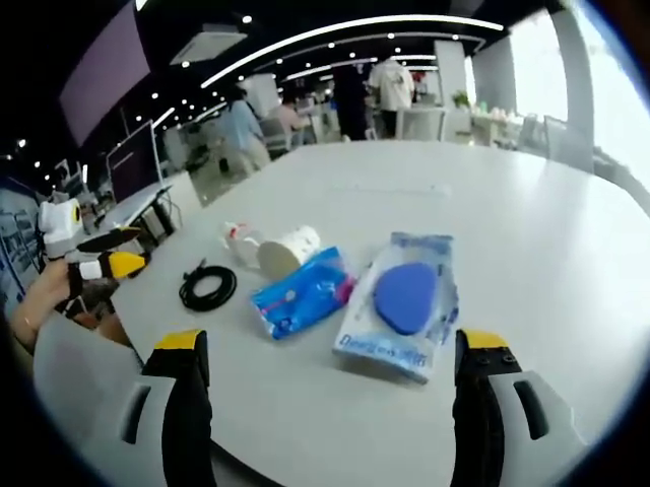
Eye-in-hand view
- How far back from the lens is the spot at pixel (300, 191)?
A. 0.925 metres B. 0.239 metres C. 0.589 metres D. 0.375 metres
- C.
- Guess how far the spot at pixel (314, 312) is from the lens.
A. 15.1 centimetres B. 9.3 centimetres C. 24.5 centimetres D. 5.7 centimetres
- C.
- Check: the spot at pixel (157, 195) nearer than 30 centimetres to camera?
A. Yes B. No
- B.
